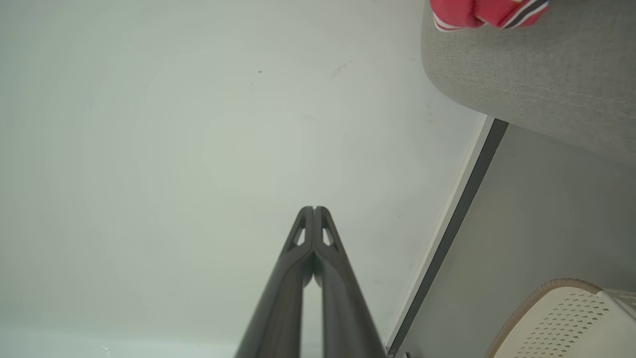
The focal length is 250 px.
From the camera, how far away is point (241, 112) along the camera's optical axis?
536mm

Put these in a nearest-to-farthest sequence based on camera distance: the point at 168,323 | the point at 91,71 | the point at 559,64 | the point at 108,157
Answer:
the point at 559,64
the point at 91,71
the point at 108,157
the point at 168,323

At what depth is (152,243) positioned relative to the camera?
708 mm

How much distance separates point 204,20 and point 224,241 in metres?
0.54

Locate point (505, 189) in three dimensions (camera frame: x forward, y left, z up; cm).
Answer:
(57.5, -46.3, 2.3)

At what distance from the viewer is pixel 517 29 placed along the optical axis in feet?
0.60

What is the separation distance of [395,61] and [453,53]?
0.25m

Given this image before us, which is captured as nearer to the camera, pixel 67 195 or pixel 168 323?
pixel 67 195

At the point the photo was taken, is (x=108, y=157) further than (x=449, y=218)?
No

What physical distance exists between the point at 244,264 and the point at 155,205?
30.5 cm

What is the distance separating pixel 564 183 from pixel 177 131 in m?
0.81

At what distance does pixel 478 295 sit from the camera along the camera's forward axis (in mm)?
632

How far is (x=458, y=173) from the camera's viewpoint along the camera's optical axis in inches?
24.74

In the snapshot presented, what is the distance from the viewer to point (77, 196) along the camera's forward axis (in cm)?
61.9

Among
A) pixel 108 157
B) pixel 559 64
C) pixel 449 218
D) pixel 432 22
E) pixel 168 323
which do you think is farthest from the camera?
pixel 168 323

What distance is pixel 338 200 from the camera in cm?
65.5

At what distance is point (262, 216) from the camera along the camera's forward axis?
26.49 inches

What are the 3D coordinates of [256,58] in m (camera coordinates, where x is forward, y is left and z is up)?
(0.484, 0.121, 0.285)

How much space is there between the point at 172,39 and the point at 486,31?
0.53m

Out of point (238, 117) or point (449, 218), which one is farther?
point (449, 218)

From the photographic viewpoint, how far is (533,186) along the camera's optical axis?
502 millimetres

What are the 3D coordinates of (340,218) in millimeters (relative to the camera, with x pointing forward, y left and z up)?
(681, -69, -54)

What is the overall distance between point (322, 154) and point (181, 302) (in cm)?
72.1
